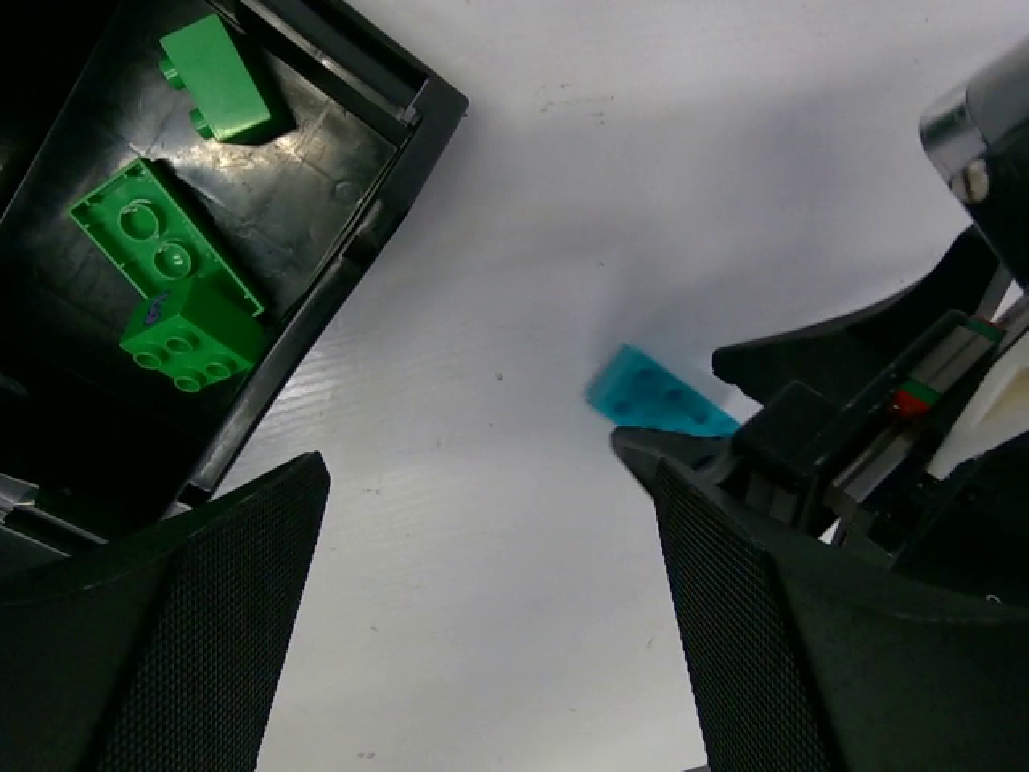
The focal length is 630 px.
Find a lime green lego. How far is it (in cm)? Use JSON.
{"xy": [187, 333], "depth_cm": 20.9}
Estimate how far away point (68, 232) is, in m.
0.223
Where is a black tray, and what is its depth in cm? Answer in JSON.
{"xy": [119, 449], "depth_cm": 22.5}
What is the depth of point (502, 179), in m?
0.242
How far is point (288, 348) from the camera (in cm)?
17.6
